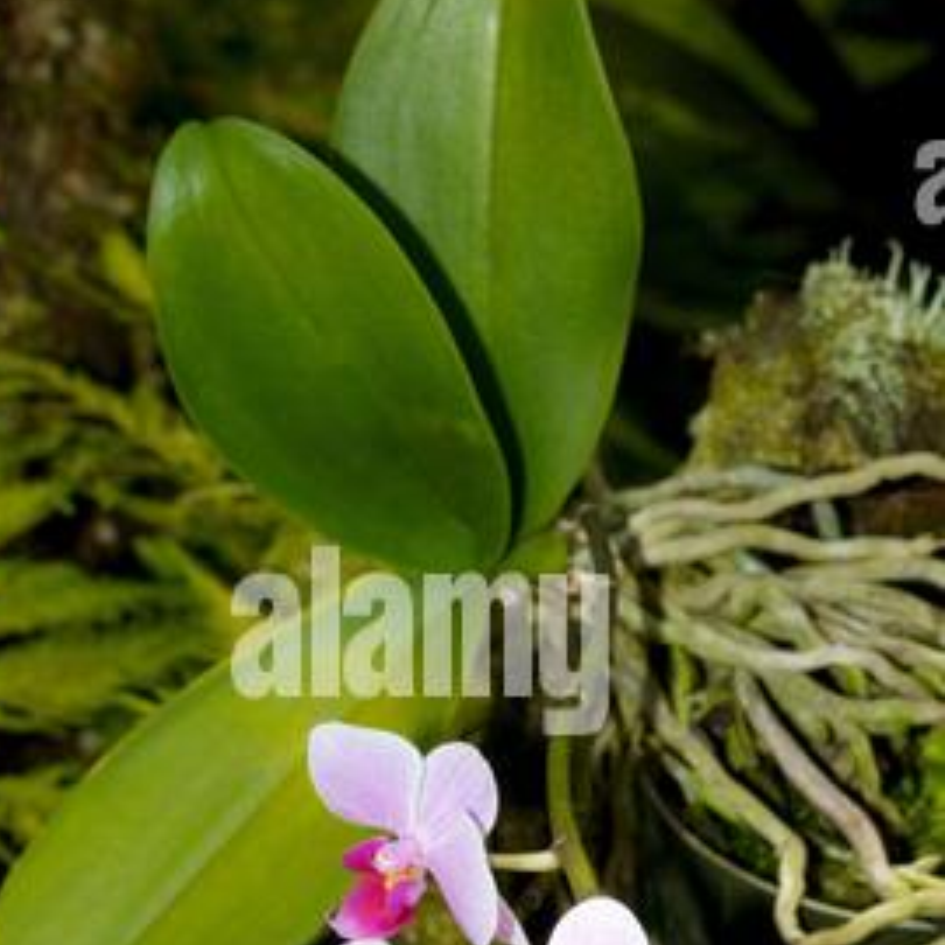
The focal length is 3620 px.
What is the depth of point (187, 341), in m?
0.683
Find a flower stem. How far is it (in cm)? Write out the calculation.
Position in the image: (568, 817)
Endpoints: (554, 736), (582, 897)
Size in pixels = sqrt((582 - 554)^2 + (897 - 736)^2) = 163 px
Physical size: about 3.0 cm
Distance from the camera = focal length * physical size / size in pixels = 3620 * 3.0 / 163 = 66.6 cm
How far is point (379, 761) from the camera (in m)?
0.641
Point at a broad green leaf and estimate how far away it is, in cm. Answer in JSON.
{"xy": [505, 176], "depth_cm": 67.9}
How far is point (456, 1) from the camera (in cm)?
68.2
